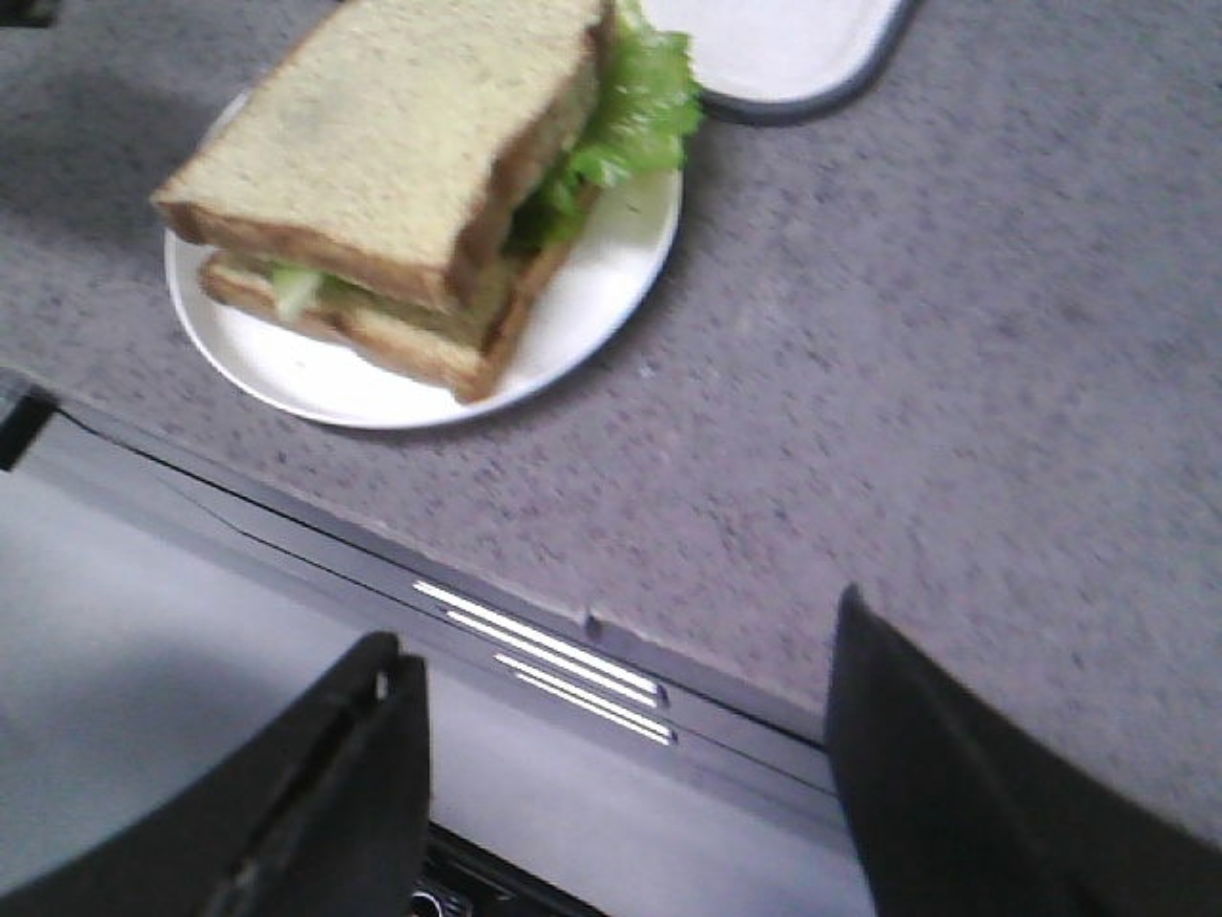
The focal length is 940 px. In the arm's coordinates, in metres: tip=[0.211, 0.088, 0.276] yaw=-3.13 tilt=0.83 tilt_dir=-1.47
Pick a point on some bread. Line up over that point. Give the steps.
Bread: pixel (379, 161)
Going straight down, the gripper lands at: (727, 884)
Error right in the image ~ -0.080 m
Error up in the image ~ 0.179 m
Image right, in the arm's axes = (cos(yaw), sin(yaw)) = (cos(-3.13), sin(-3.13)) = (-1.000, -0.012)
Image up, in the arm's axes = (-sin(yaw), cos(yaw)) = (0.012, -1.000)
Move = error right * image right + error up * image up = -0.080 * (-1.000, -0.012) + 0.179 * (0.012, -1.000) = (0.082, -0.178) m
Target = tip + move = (0.211, 0.088) + (0.082, -0.178) = (0.293, -0.090) m
Length of the move = sqrt(0.082**2 + (-0.178)**2) = 0.196 m
Lined up before moving (within 0.02 m)? 0.196 >= 0.02, so no
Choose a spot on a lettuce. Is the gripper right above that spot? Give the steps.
Lettuce: pixel (642, 119)
Going straight down, the gripper lands at: (727, 884)
Error right in the image ~ -0.002 m
Error up in the image ~ 0.211 m
Image right, in the arm's axes = (cos(yaw), sin(yaw)) = (cos(-3.13), sin(-3.13)) = (-1.000, -0.012)
Image up, in the arm's axes = (-sin(yaw), cos(yaw)) = (0.012, -1.000)
Move = error right * image right + error up * image up = -0.002 * (-1.000, -0.012) + 0.211 * (0.012, -1.000) = (0.005, -0.211) m
Target = tip + move = (0.211, 0.088) + (0.005, -0.211) = (0.216, -0.123) m
Length of the move = sqrt(0.005**2 + (-0.211)**2) = 0.211 m
Lined up (within 0.02 m)? 0.211 >= 0.02, so no
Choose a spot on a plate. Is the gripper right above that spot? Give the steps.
Plate: pixel (308, 377)
Going straight down, the gripper lands at: (727, 884)
Error right in the image ~ -0.124 m
Error up in the image ~ 0.144 m
Image right, in the arm's axes = (cos(yaw), sin(yaw)) = (cos(-3.13), sin(-3.13)) = (-1.000, -0.012)
Image up, in the arm's axes = (-sin(yaw), cos(yaw)) = (0.012, -1.000)
Move = error right * image right + error up * image up = -0.124 * (-1.000, -0.012) + 0.144 * (0.012, -1.000) = (0.126, -0.143) m
Target = tip + move = (0.211, 0.088) + (0.126, -0.143) = (0.337, -0.055) m
Length of the move = sqrt(0.126**2 + (-0.143)**2) = 0.191 m
Lined up (within 0.02 m)? 0.191 >= 0.02, so no
